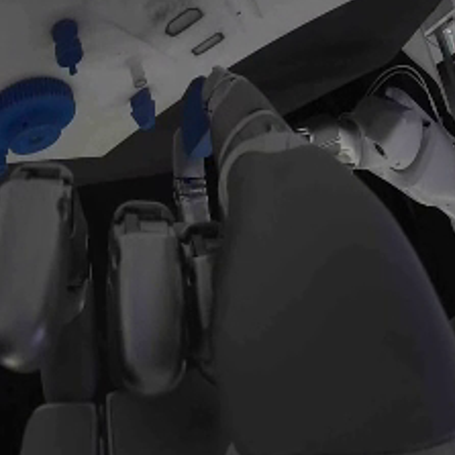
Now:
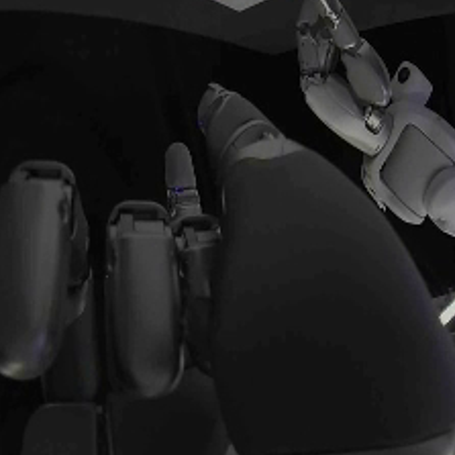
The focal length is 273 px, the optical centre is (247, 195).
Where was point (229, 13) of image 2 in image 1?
[90, 160]
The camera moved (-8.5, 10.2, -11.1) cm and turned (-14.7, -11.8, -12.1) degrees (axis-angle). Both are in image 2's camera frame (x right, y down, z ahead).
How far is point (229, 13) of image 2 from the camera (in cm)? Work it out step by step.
Match in image 1: (90, 160)
Lens distortion: too large to triangulate
Estimated depth ≈ 43.7 cm
